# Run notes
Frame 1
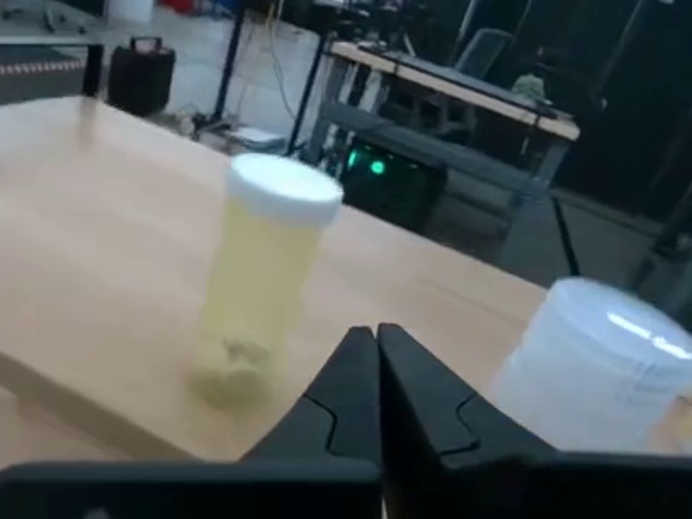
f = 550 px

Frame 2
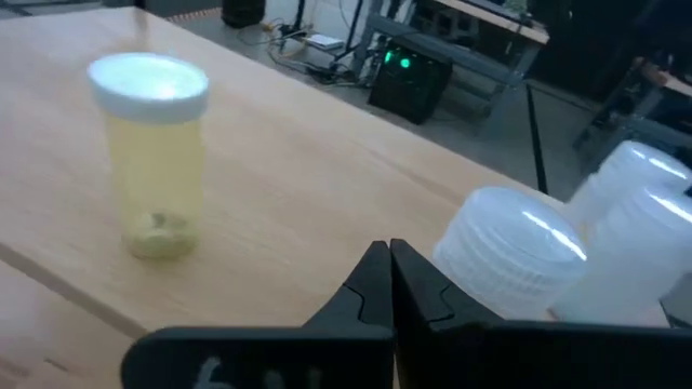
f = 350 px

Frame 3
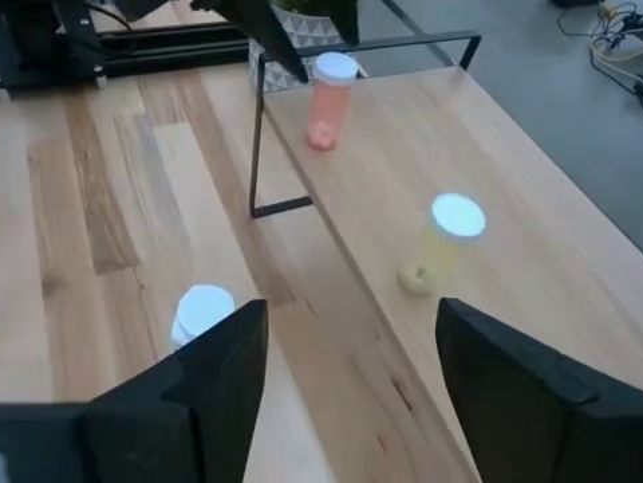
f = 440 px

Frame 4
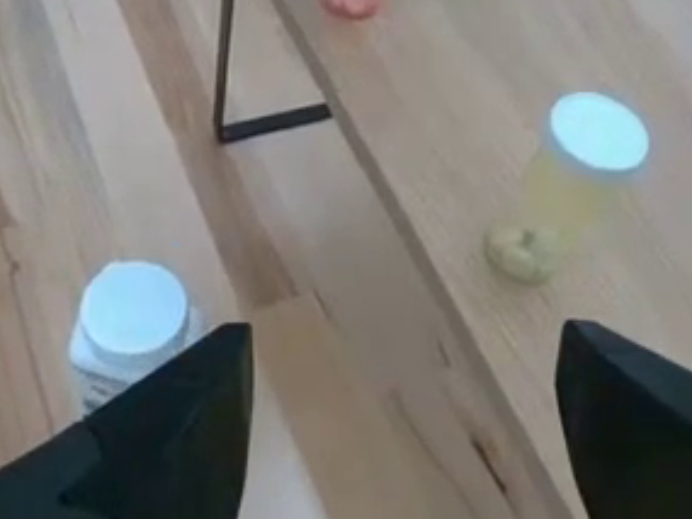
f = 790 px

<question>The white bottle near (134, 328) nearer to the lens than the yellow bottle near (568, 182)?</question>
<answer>No</answer>
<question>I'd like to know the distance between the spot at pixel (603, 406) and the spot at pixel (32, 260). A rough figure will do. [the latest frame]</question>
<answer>Around 0.4 m.</answer>
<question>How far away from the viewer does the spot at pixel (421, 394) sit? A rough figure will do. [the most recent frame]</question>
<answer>0.4 m, roughly.</answer>
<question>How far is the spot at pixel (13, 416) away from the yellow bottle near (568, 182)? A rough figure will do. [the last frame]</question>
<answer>They're about 0.3 m apart.</answer>
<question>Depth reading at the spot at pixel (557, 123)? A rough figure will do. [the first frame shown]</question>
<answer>Maybe 2.5 m.</answer>
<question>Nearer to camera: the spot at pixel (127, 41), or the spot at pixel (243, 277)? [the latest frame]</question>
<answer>The closer one is the spot at pixel (243, 277).</answer>
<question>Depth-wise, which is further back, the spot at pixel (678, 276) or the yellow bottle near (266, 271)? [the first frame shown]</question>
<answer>The spot at pixel (678, 276), I'd say.</answer>
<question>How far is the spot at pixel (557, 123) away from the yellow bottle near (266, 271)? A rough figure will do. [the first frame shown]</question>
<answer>It's about 2.6 m.</answer>
